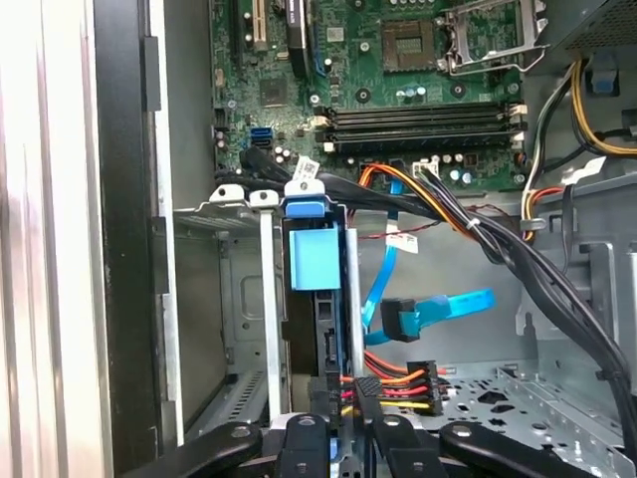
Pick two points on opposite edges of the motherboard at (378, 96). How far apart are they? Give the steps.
Actual size ≈ 24.4 cm
Opposite edges: (213, 96), (521, 96)
Size in the image = 521 − 213 = 308 px
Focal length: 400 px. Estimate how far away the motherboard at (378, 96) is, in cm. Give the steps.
Distance from the camera = focal length × actual size ÷ size in the image = 400 × 24.4 ÷ 308 = 31.7 cm
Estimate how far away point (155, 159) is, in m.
0.16
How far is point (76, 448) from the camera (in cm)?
33.6
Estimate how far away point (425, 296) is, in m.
0.32
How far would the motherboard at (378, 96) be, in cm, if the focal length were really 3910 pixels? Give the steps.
Distance from the camera = focal length × actual size ÷ size in the image = 3910 × 24.4 ÷ 308 = 309.8 cm
